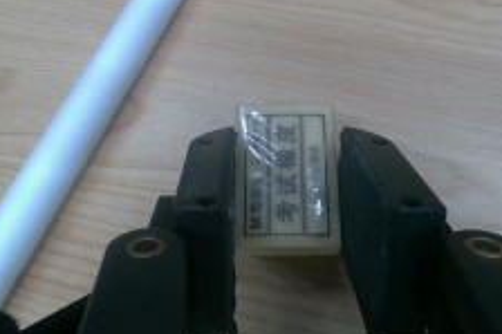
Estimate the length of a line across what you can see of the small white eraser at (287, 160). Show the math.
Actual span ≈ 2.9 cm
Endpoints: (287, 106), (287, 254)
Span in pixels = 254 − 106 = 148 px
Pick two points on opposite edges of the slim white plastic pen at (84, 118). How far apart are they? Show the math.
Actual span ≈ 1.2 cm
Endpoints: (63, 104), (105, 131)
Span in pixels = √((105 − 63)² + (131 − 104)²) = 50 px
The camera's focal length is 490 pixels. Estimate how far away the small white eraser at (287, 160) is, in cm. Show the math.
Depth = focal length × actual span / span in pixels = 490 × 2.9 / 148 = 9.6 cm
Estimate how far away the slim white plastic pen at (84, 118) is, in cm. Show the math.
Depth = focal length × actual span / span in pixels = 490 × 1.2 / 50 = 11.8 cm
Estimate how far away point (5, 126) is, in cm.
13.5
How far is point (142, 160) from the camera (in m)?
0.127
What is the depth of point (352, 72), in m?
0.131
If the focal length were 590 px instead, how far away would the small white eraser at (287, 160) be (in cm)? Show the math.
Depth = focal length × actual span / span in pixels = 590 × 2.9 / 148 = 11.6 cm
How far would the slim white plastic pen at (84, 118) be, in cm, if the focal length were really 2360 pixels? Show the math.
Depth = focal length × actual span / span in pixels = 2360 × 1.2 / 50 = 56.6 cm
